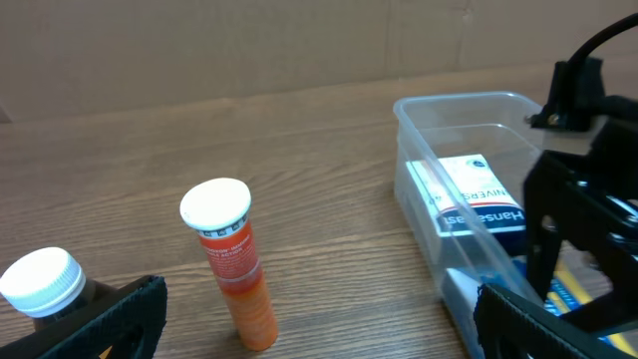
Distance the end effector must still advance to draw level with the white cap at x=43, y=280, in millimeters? 48 millimeters
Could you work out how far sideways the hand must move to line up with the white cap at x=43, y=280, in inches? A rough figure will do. 5 inches to the left
